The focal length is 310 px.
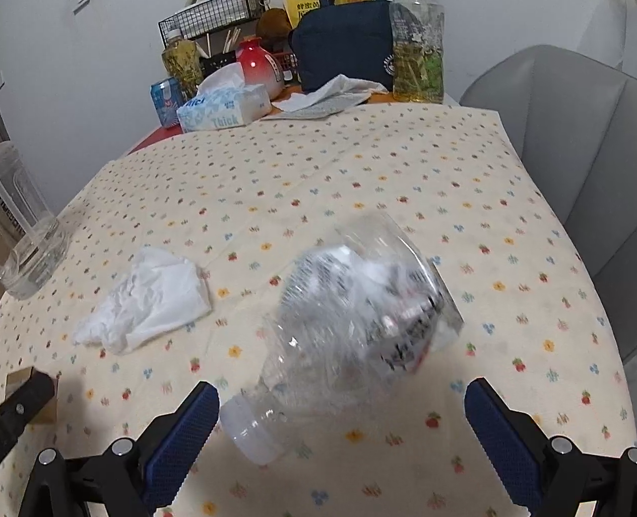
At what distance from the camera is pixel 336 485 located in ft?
0.35

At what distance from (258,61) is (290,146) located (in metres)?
0.29

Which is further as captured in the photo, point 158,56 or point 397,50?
point 158,56

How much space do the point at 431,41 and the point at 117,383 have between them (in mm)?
556

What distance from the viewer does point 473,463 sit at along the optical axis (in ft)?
0.34

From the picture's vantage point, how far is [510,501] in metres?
0.08

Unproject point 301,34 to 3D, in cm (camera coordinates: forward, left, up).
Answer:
(47.0, 4.0, 42.4)

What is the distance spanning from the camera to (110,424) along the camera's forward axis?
0.451 feet

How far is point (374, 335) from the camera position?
108 millimetres

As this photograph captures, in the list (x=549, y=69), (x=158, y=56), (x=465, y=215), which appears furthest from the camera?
(x=158, y=56)

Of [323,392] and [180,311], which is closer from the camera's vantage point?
[323,392]

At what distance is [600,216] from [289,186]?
44.6 cm

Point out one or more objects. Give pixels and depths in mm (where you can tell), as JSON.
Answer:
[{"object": "tissue box", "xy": [223, 109], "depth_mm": 427}, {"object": "grey chair", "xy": [634, 189]}, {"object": "crushed clear plastic bottle", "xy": [356, 331]}]

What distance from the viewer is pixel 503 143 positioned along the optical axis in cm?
33.2

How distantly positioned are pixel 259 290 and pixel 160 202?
20.5 centimetres

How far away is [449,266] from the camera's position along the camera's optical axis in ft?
0.62

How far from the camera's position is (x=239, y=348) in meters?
0.17

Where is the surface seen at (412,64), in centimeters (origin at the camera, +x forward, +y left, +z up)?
(40.6, -14.0, 31.4)
